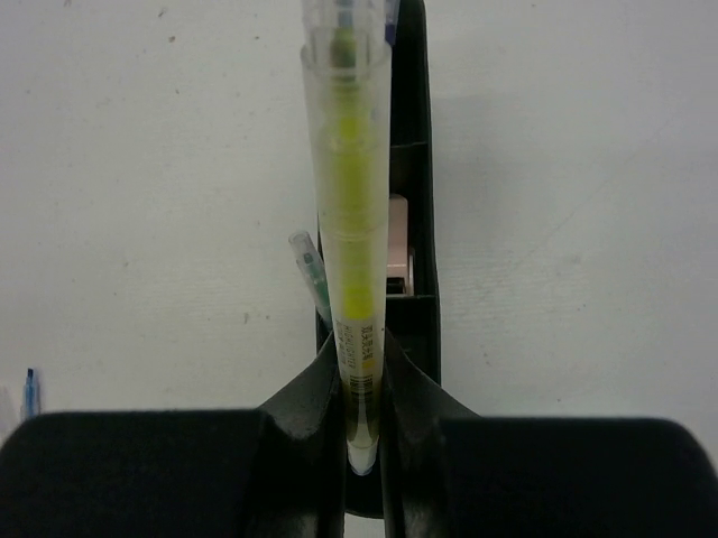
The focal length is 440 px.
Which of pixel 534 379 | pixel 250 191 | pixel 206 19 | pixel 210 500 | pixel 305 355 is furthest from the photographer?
pixel 206 19

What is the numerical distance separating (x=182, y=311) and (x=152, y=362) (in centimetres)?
4.0

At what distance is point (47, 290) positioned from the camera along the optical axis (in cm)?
32.1

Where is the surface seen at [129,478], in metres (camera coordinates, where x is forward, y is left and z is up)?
(0.032, 0.017, -0.015)

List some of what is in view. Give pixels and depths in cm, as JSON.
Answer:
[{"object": "narrow black organiser tray", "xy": [419, 136], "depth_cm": 20.4}]

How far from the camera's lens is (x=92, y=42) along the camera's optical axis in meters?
0.356

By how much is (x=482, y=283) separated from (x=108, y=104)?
31.6cm

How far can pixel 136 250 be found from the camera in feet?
1.036

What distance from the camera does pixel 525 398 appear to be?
0.855 feet

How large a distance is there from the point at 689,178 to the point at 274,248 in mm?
267

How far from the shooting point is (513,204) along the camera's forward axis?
0.926ft

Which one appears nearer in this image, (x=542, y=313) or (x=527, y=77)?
(x=542, y=313)

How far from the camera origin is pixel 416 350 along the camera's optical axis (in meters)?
0.191

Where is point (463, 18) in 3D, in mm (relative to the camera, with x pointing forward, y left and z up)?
(311, -68, 183)

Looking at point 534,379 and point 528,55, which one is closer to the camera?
point 534,379

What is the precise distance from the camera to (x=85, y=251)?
0.322 m

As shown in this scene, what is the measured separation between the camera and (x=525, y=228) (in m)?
0.279

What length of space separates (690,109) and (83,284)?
1.405 feet
